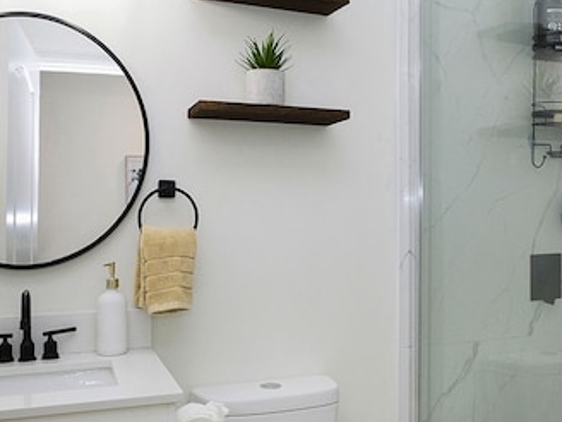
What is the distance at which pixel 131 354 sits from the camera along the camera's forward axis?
1.83 m

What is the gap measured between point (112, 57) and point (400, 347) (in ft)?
3.96

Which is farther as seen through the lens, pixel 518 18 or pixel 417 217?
pixel 417 217

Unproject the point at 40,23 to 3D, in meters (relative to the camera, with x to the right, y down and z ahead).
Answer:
(-0.62, -0.48, 1.82)

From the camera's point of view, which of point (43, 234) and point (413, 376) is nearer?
point (43, 234)

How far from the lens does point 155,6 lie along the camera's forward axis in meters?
1.93

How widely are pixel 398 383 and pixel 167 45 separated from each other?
123 centimetres

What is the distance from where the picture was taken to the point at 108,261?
73.5 inches

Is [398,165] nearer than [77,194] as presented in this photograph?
No

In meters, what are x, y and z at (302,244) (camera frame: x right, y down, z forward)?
(0.06, 0.10, 2.07)

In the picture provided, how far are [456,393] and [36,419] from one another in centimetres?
118

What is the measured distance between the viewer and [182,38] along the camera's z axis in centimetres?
195

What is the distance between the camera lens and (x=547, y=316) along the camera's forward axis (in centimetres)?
165

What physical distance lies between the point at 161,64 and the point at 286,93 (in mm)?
370

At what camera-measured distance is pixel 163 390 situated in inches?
57.6

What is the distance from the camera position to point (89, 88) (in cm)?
185

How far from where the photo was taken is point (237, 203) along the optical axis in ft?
6.56

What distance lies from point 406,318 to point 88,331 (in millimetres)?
962

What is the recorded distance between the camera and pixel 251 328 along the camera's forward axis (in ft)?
6.57

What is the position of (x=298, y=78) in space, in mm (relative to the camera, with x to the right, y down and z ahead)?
(55, -394, 2077)

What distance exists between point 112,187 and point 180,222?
0.21m
